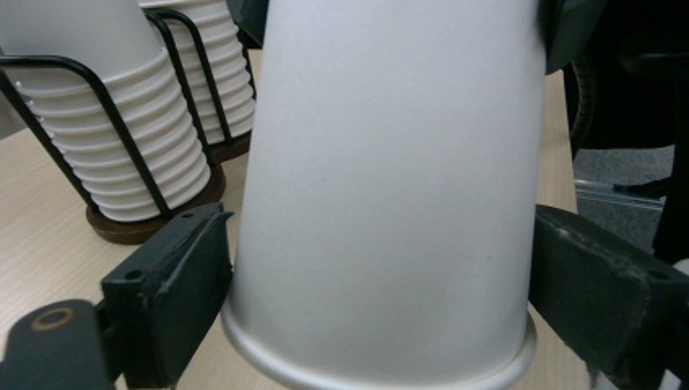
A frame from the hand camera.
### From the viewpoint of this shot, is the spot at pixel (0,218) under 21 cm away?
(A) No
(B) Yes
(A) No

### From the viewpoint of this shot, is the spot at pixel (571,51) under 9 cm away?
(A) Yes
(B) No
(A) Yes

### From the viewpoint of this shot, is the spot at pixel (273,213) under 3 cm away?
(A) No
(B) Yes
(A) No

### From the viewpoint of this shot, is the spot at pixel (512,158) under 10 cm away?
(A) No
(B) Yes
(B) Yes

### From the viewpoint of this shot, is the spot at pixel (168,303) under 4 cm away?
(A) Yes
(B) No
(B) No

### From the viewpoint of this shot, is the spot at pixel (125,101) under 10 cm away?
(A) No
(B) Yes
(A) No

